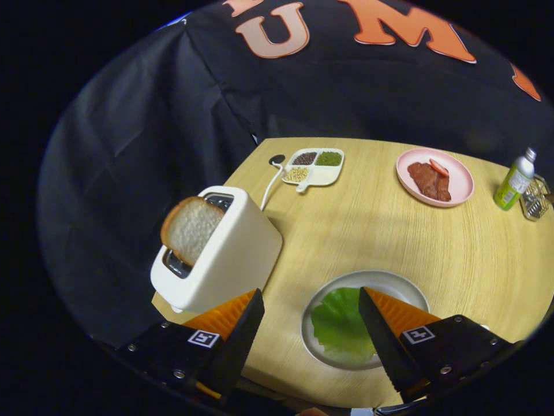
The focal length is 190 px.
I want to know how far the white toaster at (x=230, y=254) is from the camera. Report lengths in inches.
9.4 in
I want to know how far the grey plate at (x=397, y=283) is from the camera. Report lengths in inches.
9.0 in
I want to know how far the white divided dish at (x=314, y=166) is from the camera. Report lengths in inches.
19.0 in
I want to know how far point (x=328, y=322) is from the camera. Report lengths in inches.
8.8 in
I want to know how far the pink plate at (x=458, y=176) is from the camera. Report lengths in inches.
12.0 in
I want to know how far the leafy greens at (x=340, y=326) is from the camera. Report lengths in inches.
8.3 in
